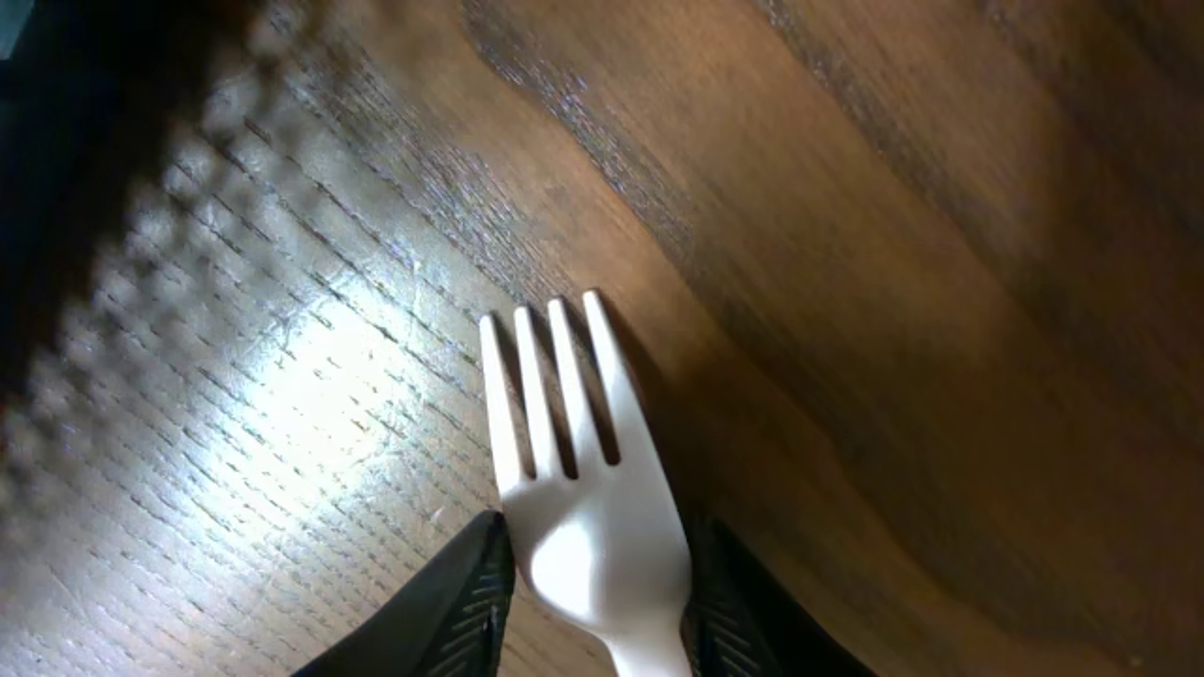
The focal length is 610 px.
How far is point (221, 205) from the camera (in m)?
0.088
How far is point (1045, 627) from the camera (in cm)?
9.8
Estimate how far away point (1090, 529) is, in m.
0.092
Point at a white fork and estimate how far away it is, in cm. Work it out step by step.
Location: (595, 523)
Opposite edges: (506, 517), (663, 475)
Span in pixels = √((663 - 506)² + (517 - 475)²) = 163 px
Physical span ≈ 2.5 cm
Depth = focal length · physical span / span in pixels = 610 · 2.5 / 163 = 9.4 cm
